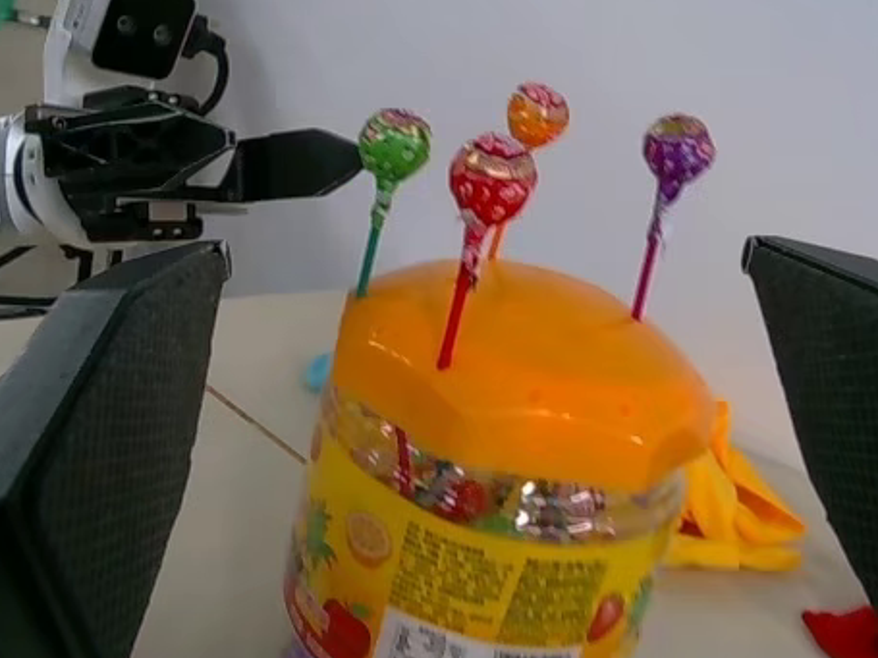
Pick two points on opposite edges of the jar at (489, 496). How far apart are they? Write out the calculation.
Actual span ≈ 12.3 cm
Opposite edges: (311, 457), (669, 537)
Span in pixels = √((669 − 311)² + (537 − 457)²) = 367 px
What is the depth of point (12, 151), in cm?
32.2
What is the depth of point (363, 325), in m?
0.26
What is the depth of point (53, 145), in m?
0.29
